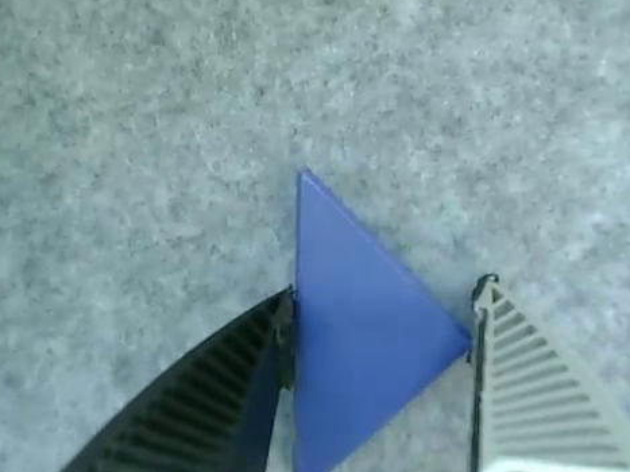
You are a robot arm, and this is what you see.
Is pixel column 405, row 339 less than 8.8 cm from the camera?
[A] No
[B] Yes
A
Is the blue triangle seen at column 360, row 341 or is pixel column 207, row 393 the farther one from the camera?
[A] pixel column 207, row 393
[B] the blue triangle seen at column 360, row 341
B
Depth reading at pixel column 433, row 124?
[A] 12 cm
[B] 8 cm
A
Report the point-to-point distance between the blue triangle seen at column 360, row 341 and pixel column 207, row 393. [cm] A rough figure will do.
4 cm
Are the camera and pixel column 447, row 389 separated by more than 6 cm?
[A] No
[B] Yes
B
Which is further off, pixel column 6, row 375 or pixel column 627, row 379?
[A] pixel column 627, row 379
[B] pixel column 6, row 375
B
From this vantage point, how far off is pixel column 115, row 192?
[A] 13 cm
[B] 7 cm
A
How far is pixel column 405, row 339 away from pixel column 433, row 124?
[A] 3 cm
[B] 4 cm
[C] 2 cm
B
